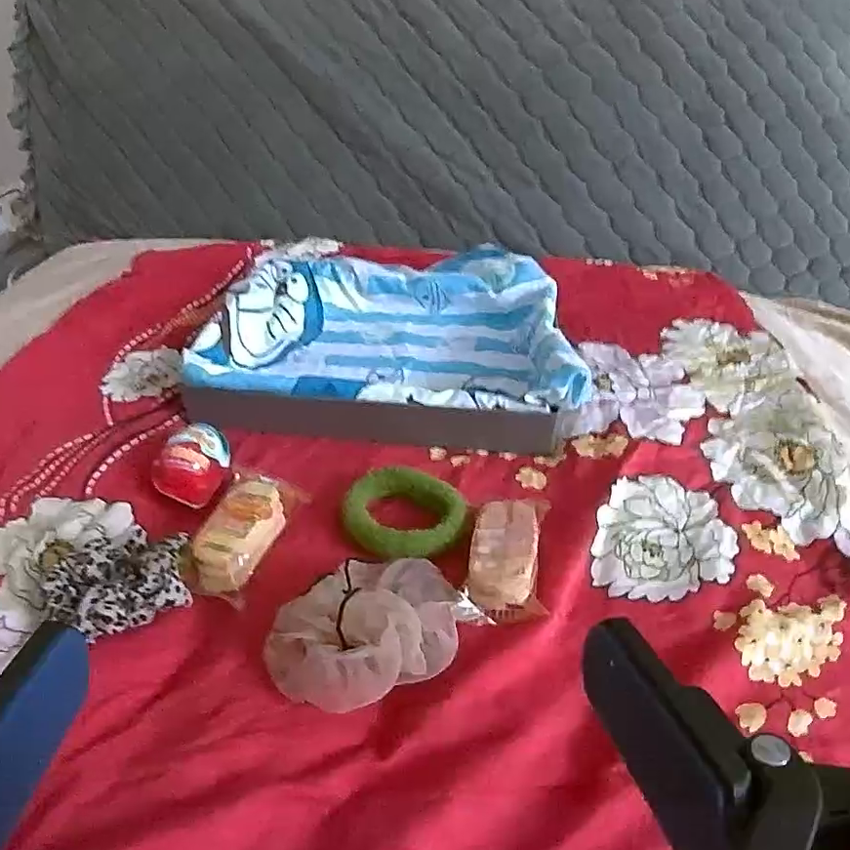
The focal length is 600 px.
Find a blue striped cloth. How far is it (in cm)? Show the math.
Position in the image: (395, 336)
Opposite edges: (212, 320), (556, 327)
Apparent span = √((556 − 212)² + (327 − 320)²) = 344 px
Real span ≈ 30.7 cm
Distance = focal length × real span ÷ apparent span = 600 × 30.7 ÷ 344 = 53.5 cm
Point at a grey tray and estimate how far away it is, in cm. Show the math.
Position in the image: (376, 421)
Opposite edges: (183, 407), (564, 435)
Apparent span = √((564 − 183)² + (435 − 407)²) = 382 px
Real span ≈ 30.3 cm
Distance = focal length × real span ÷ apparent span = 600 × 30.3 ÷ 382 = 47.6 cm
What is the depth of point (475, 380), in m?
0.502
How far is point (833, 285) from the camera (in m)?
0.620
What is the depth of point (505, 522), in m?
0.350
